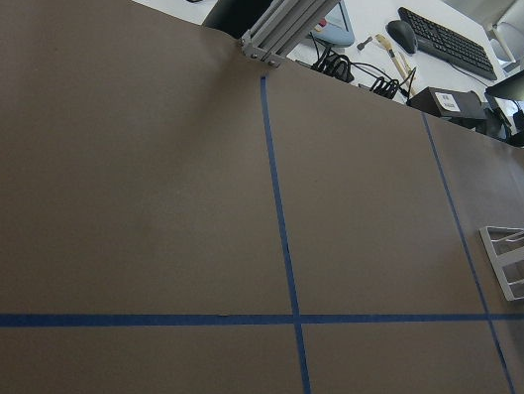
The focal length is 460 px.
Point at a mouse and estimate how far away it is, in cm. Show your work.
Position in the image: (400, 31)
Edges: (391, 22), (417, 48)
Size in the image = sqrt((417 - 391)^2 + (48 - 22)^2) = 37 px
Real size: about 10.0 cm
Distance = focal length * real size / size in the image = 460 * 10.0 / 37 = 124.3 cm
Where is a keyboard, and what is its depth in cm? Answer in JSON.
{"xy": [438, 41], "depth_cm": 137.6}
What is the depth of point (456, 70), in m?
1.395
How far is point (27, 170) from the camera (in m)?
0.423
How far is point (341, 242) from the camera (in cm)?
61.9
